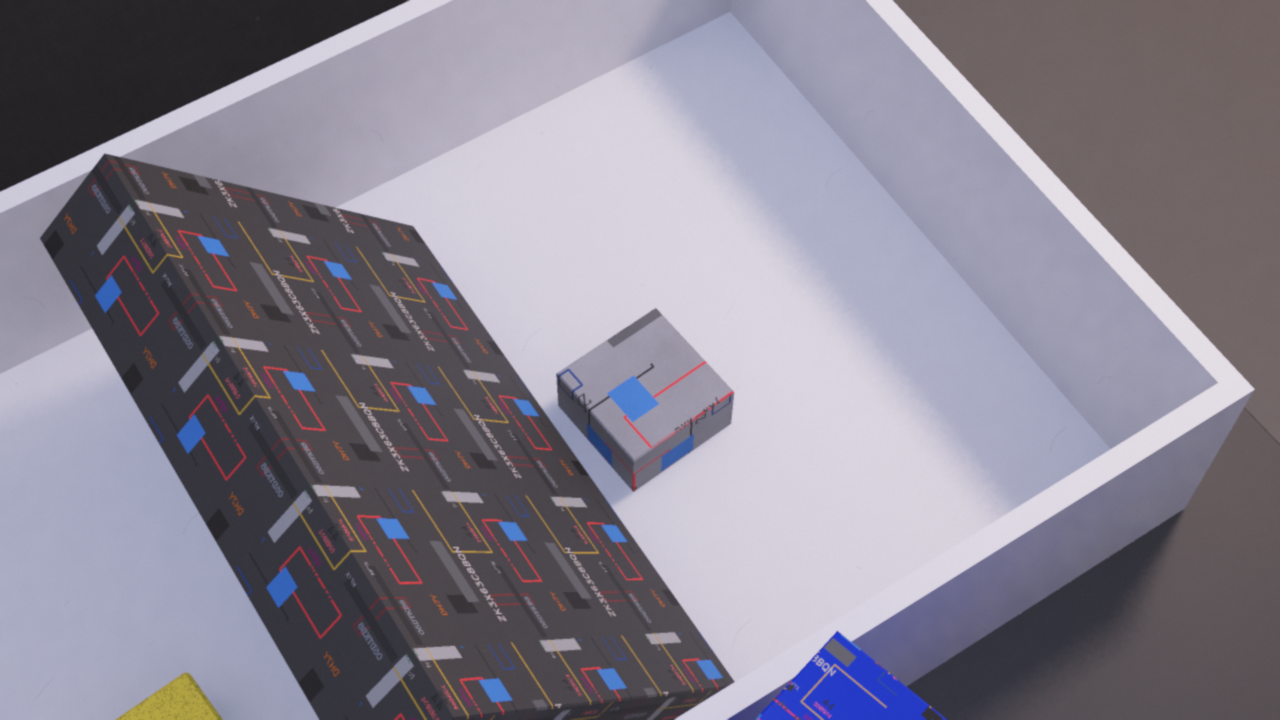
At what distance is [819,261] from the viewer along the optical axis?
3.296ft

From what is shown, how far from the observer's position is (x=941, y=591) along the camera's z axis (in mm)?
789

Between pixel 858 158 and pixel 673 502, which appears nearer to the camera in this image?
pixel 673 502

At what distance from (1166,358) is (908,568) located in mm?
160

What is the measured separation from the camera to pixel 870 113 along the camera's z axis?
39.39 inches

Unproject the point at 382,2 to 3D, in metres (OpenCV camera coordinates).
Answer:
(-0.203, -0.282, 1.474)

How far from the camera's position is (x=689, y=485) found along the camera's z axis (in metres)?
0.94

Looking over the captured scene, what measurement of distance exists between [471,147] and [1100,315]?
36.1 centimetres

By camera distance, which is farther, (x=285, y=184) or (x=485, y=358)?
(x=285, y=184)

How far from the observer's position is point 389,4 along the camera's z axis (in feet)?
4.86

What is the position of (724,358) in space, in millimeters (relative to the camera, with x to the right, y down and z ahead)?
(44, -1, 973)

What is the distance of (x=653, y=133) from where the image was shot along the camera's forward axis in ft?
3.44

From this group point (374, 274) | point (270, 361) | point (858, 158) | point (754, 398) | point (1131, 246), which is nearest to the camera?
point (270, 361)

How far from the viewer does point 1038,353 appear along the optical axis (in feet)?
3.17

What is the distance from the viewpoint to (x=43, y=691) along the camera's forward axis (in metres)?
0.88

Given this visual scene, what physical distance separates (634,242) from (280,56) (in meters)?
0.55

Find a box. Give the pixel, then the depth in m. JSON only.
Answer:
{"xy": [371, 460], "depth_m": 0.766}

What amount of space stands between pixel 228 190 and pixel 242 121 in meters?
0.08
